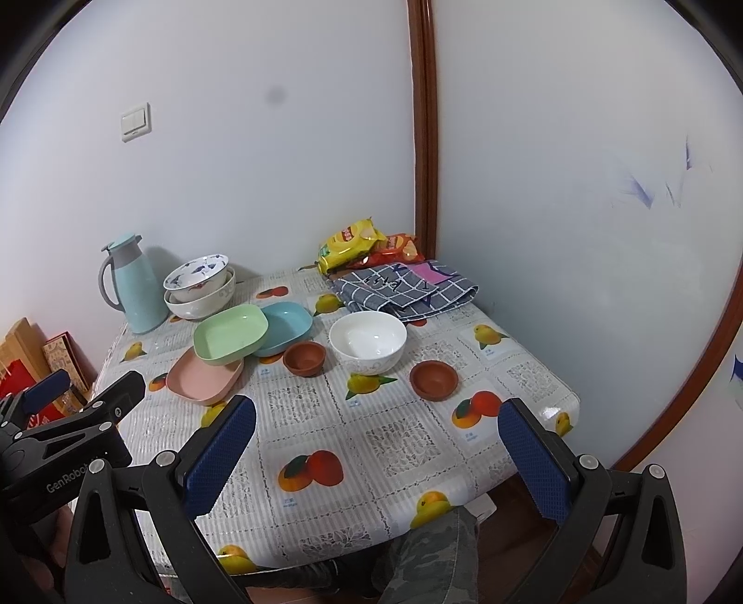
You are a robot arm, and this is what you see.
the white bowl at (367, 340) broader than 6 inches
No
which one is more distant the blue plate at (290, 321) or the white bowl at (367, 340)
It's the blue plate.
